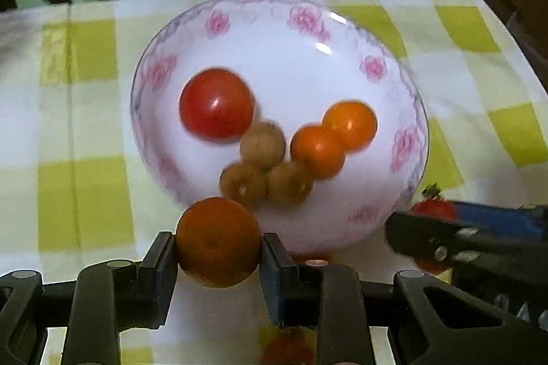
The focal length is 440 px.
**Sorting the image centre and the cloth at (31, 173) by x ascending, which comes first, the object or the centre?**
The object.

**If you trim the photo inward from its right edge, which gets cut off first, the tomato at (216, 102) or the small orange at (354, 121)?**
The small orange.

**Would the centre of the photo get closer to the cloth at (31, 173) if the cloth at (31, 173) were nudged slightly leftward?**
No.

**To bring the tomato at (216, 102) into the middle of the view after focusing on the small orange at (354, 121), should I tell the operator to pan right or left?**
Left.

